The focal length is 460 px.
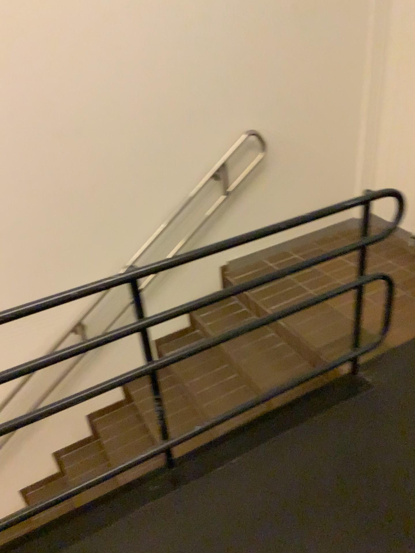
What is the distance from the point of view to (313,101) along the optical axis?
2859mm

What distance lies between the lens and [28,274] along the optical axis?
2463 mm

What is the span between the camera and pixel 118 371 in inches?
115

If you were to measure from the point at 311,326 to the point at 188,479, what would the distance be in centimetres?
113

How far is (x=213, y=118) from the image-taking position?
2.61 m

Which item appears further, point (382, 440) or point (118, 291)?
point (118, 291)

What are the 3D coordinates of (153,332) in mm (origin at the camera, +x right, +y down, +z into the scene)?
(-348, 408, 3000)

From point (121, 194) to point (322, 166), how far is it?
141cm

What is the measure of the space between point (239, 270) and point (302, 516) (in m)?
1.68

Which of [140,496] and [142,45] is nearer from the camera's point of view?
[140,496]

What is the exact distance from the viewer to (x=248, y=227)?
9.91 feet

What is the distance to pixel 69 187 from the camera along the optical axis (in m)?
2.37

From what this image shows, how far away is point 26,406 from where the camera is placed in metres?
2.63

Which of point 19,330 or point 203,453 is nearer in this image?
point 203,453

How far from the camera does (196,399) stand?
8.77 ft

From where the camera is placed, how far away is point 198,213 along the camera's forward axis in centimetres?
282

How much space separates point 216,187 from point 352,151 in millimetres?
1071

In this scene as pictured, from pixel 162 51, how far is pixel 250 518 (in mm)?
2126

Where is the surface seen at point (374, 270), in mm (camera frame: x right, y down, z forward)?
(1064, -3, 2908)

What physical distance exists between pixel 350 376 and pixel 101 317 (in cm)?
145

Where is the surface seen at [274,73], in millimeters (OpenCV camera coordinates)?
(395, -1145, 2656)

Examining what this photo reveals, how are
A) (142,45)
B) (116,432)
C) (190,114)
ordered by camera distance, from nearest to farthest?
1. (142,45)
2. (190,114)
3. (116,432)

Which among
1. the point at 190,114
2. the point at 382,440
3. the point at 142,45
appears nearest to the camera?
the point at 382,440
